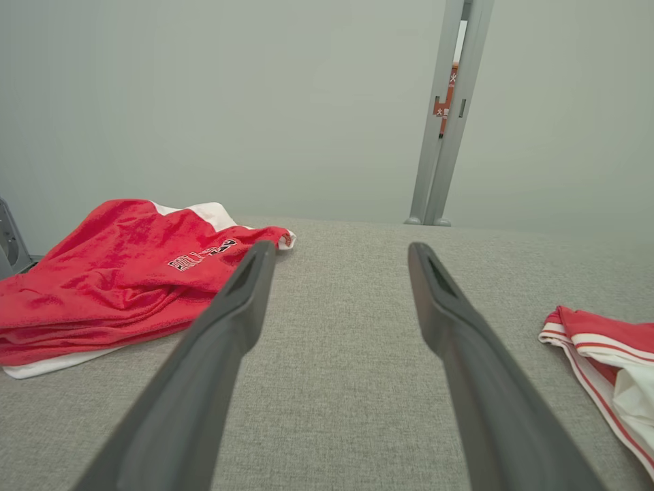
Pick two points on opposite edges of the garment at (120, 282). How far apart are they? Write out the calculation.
Physical size ~ 24.0 cm
Endpoints: (5, 366), (224, 208)
Size in pixels = sqrt((224 - 5)**2 + (366 - 208)**2) = 270 px
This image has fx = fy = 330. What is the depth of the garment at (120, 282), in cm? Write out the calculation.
Distance = focal length * physical size / size in pixels = 330 * 24.0 / 270 = 29.3 cm
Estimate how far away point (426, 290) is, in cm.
8.7
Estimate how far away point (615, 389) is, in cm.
21.9
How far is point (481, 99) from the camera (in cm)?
64.2
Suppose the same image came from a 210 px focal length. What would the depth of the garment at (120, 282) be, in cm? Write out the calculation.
Distance = focal length * physical size / size in pixels = 210 * 24.0 / 270 = 18.7 cm
